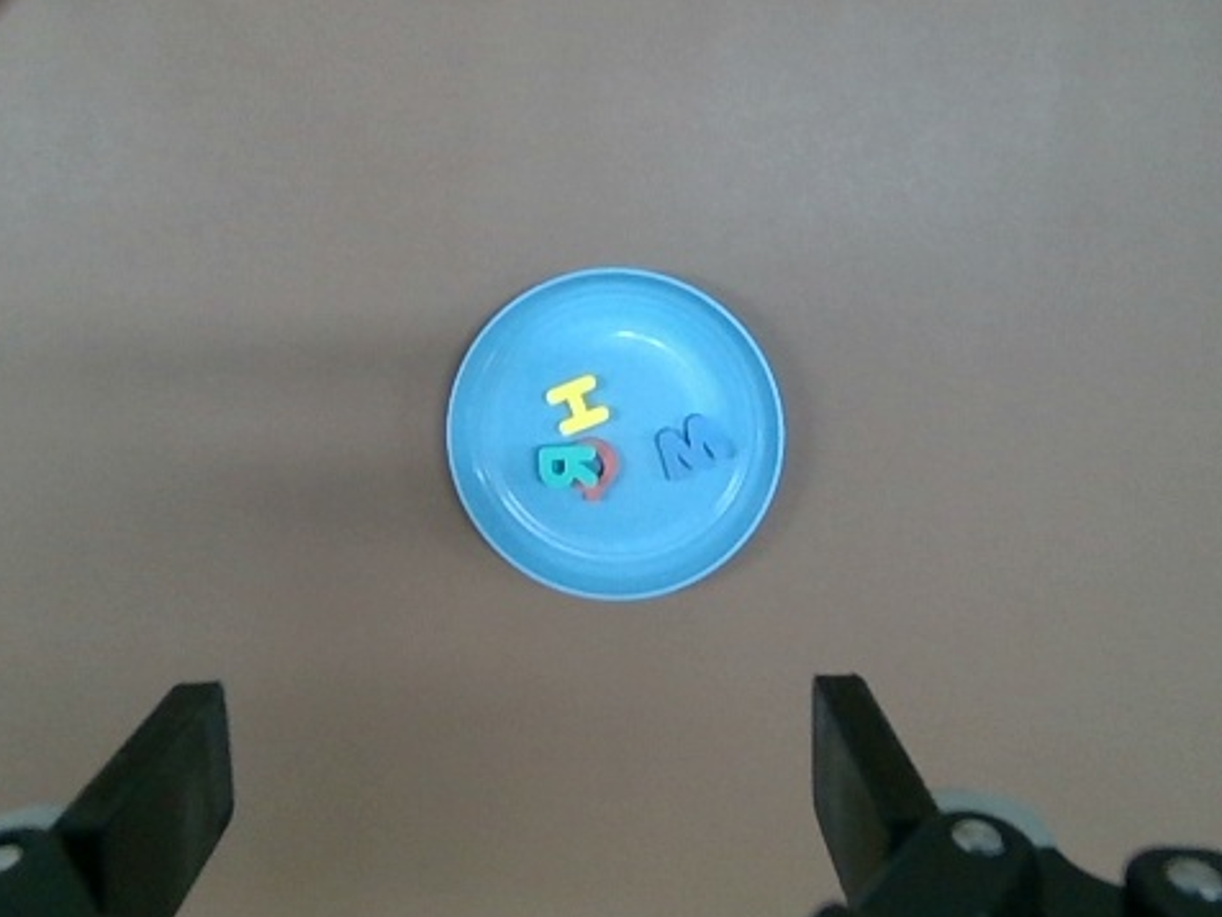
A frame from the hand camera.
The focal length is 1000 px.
Would you mind estimating how wide the blue plate at (614, 417) is? Answer in a sentence.
=> It's about 19.8 centimeters across.
